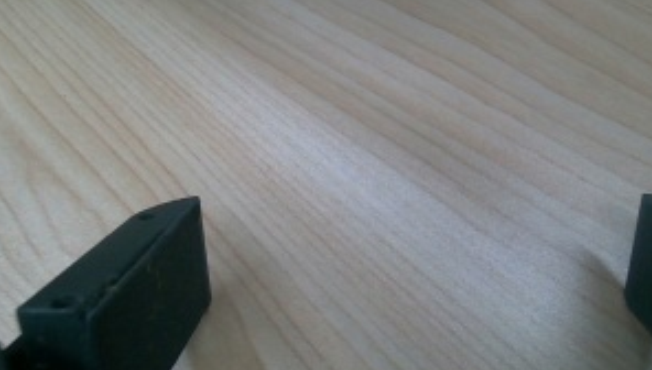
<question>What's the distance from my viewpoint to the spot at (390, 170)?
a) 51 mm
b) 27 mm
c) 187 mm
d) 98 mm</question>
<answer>d) 98 mm</answer>
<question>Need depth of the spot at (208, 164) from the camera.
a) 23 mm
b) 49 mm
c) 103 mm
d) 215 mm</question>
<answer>c) 103 mm</answer>
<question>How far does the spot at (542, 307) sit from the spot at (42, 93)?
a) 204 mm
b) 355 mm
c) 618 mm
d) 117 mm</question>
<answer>d) 117 mm</answer>
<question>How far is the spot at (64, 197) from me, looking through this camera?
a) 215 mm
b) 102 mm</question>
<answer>b) 102 mm</answer>
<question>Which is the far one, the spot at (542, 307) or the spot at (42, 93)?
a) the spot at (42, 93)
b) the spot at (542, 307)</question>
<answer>a) the spot at (42, 93)</answer>
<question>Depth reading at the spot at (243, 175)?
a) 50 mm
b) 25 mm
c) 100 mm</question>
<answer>c) 100 mm</answer>
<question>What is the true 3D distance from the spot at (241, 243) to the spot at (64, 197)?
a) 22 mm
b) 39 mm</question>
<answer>b) 39 mm</answer>
